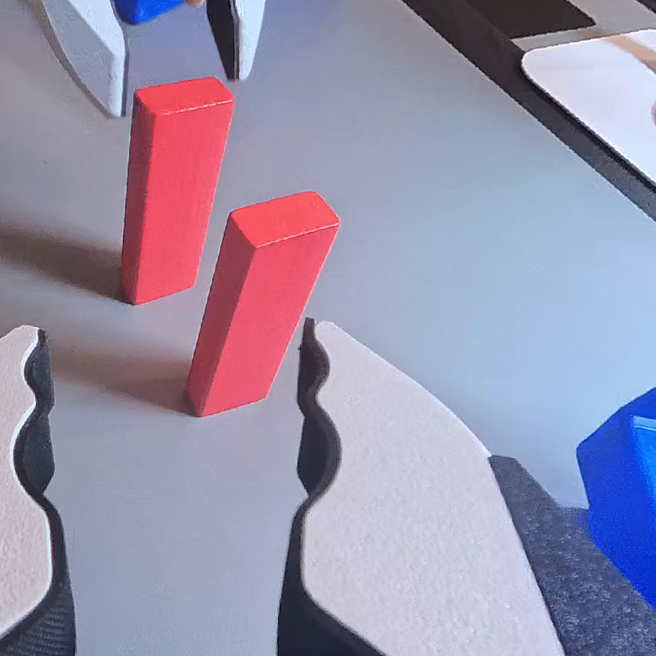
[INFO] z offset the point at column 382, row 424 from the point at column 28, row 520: 0.03 m
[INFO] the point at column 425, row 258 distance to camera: 0.33 m
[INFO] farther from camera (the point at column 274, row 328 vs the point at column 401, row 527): the point at column 274, row 328
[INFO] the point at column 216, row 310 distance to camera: 0.20 m
